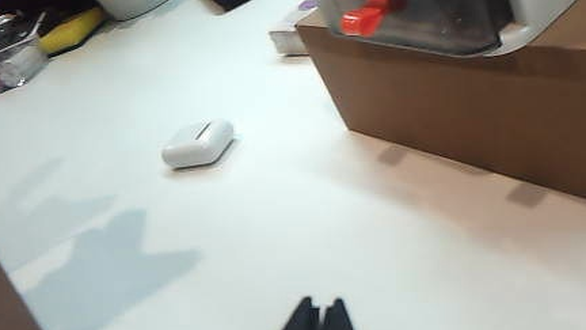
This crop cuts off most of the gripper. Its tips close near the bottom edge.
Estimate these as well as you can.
Prompt: How much lateral travel brings the tool tip in line with the earphone case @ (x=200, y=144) (meters)?
Response: left: 0.143

